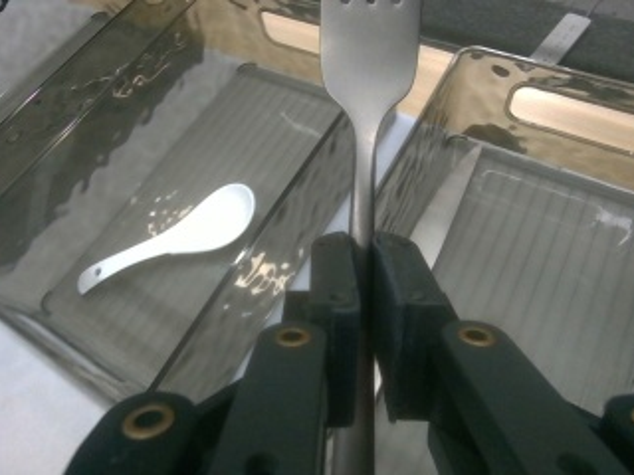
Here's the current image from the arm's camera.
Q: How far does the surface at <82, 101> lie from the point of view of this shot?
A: 306 mm
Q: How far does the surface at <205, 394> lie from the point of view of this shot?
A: 227 mm
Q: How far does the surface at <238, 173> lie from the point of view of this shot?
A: 323 mm
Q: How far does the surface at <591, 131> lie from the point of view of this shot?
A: 254 mm
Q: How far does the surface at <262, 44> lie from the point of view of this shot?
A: 349 mm
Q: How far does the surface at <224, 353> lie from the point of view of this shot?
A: 229 mm
